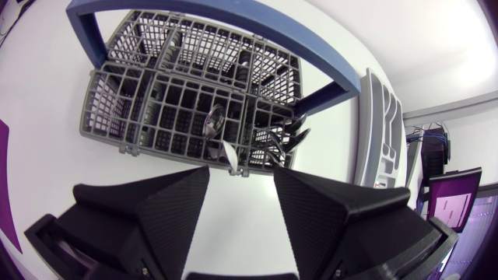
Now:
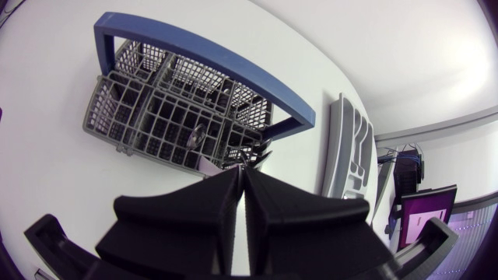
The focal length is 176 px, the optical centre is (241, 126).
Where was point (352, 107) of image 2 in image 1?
[380, 83]
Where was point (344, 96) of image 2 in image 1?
[371, 72]
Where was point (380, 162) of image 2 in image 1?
[407, 141]
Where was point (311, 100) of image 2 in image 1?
hidden
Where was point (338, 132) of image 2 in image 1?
[369, 111]
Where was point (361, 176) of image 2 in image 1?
[392, 159]
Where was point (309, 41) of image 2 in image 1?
[327, 14]
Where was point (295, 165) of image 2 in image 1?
[326, 150]
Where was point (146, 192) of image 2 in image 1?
hidden
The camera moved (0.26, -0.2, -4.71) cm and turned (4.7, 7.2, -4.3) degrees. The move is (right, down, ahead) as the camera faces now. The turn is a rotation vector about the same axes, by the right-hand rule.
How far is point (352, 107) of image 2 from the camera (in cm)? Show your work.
Same point in image 1: (380, 83)
Lens distortion: too large to triangulate
Depth by eye ~ 51.2 cm
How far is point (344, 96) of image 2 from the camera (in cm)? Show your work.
Same point in image 1: (371, 72)
Lens distortion: too large to triangulate
Depth by eye ~ 49.1 cm
